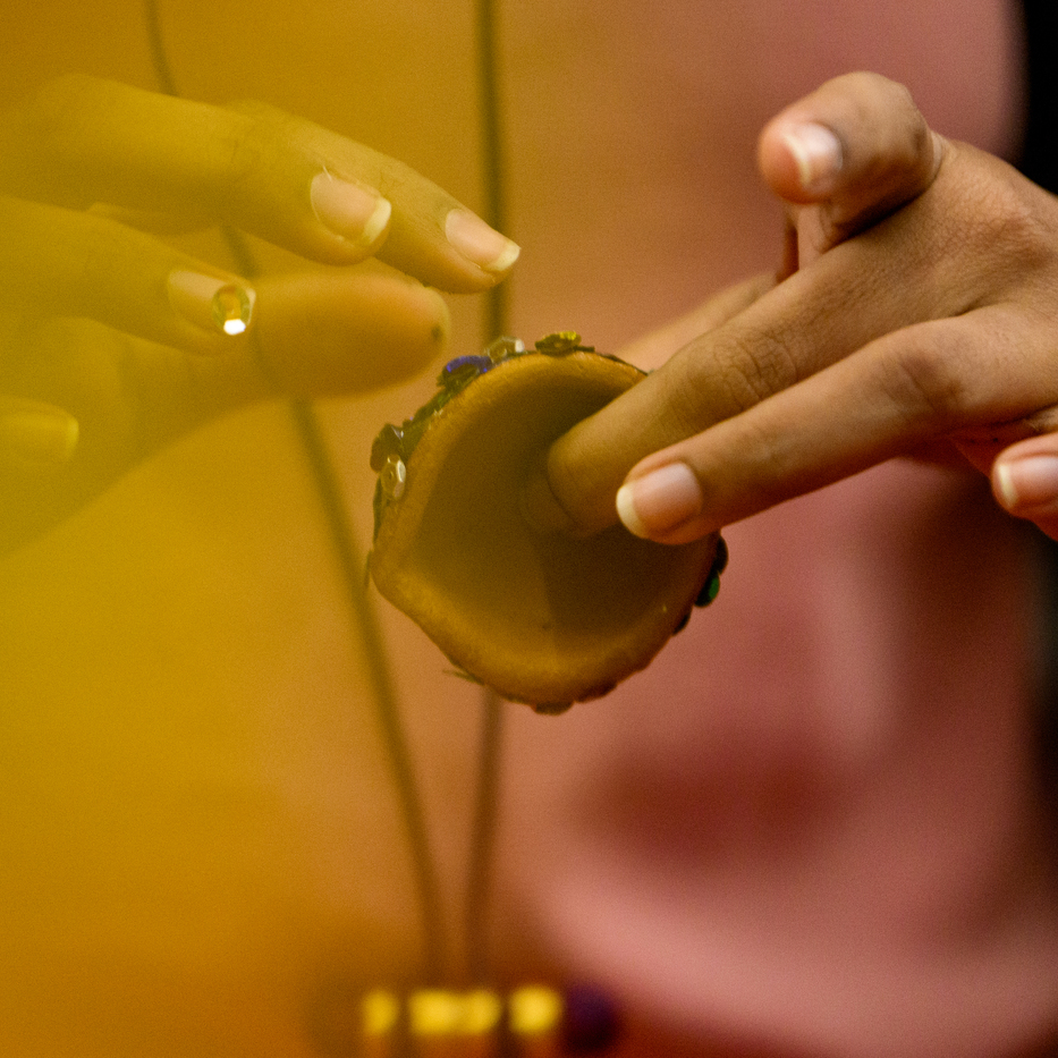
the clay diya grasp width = 6 centimeters
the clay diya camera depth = 23 centimeters
